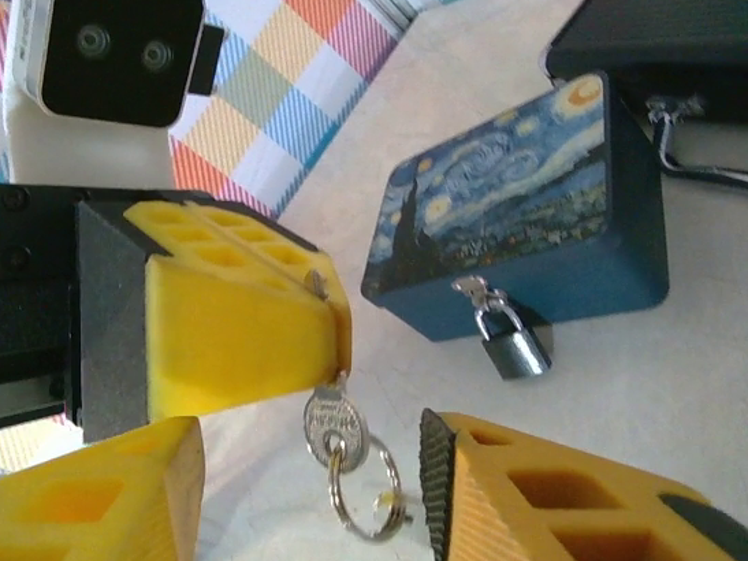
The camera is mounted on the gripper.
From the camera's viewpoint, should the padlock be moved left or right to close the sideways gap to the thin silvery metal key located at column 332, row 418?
Left
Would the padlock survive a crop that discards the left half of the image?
Yes
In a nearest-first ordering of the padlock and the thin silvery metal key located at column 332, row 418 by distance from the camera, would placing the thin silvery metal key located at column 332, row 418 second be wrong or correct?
Wrong
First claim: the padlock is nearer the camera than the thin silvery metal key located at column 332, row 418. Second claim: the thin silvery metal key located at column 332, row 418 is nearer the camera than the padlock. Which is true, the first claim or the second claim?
The second claim
